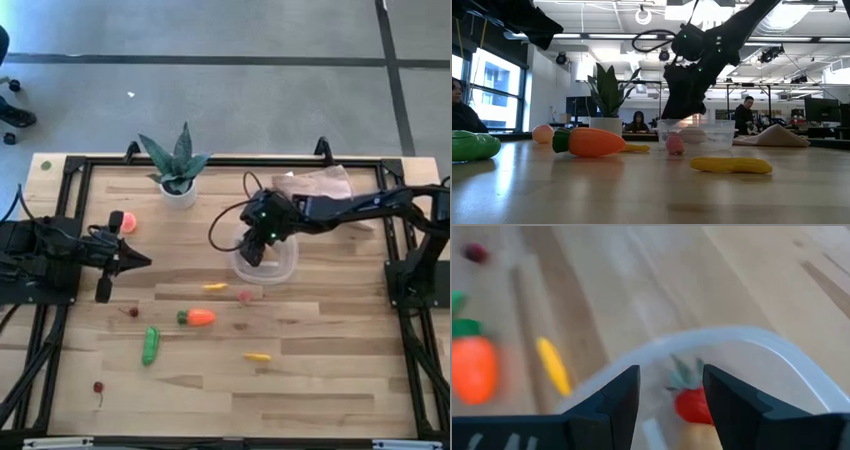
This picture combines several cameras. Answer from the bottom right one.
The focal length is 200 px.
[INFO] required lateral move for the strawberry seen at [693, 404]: right
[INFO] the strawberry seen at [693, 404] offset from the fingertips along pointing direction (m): 0.027
